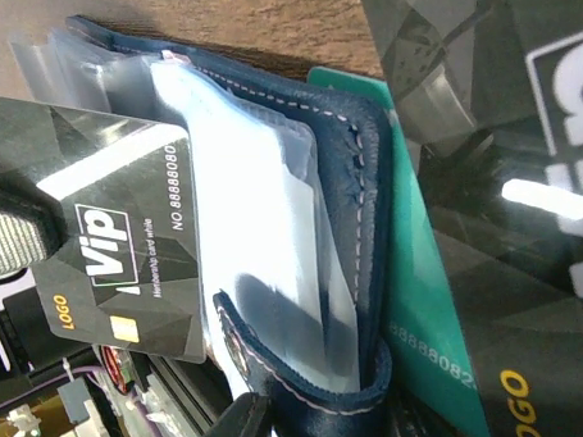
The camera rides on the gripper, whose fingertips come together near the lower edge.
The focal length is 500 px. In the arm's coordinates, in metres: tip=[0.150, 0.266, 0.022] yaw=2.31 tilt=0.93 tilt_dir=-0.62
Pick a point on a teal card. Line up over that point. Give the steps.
Teal card: pixel (419, 322)
Spot straight below the gripper: (327, 422)
Gap right in the picture ≈ 0.010 m
Gap up in the picture ≈ 0.027 m
Picture right, in the arm's axes = (cos(yaw), sin(yaw)) = (cos(2.31), sin(2.31)) = (-0.674, 0.739)
Picture up, in the arm's axes = (-sin(yaw), cos(yaw)) = (-0.739, -0.674)
Move = gap right × picture right + gap up × picture up = 0.010 × (-0.674, 0.739) + 0.027 × (-0.739, -0.674) = (-0.027, -0.011) m
New position = tip + move = (0.150, 0.266) + (-0.027, -0.011) = (0.123, 0.255) m
Length of the move = √((-0.027)² + (-0.011)²) = 0.029 m
Already lined up (within 0.02 m)? 0.029 ≥ 0.02, so no
